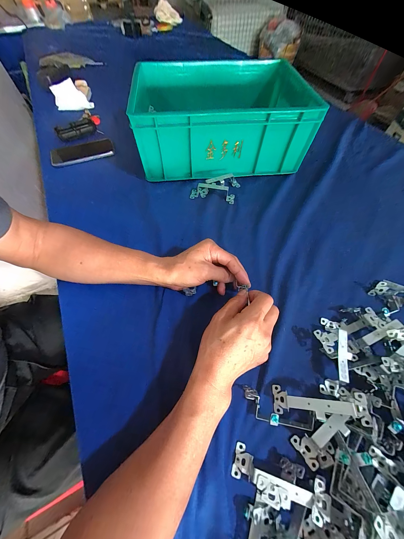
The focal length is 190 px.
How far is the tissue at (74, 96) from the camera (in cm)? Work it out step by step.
Edges: (55, 104), (94, 104)
Actual span ≈ 13.2 cm
Apparent span = 94 - 55 = 39 px
Depth = focal length · actual span / apparent span = 190 · 13.2 / 39 = 64.3 cm
